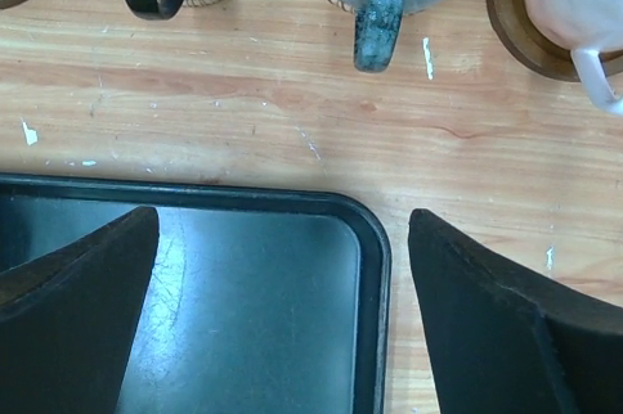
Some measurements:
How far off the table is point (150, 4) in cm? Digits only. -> 7.7
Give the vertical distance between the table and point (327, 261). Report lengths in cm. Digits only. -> 0.0
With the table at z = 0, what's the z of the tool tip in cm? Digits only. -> 15.9
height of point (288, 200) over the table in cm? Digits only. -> 2.0
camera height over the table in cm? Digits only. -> 30.8
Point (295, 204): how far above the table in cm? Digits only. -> 1.6
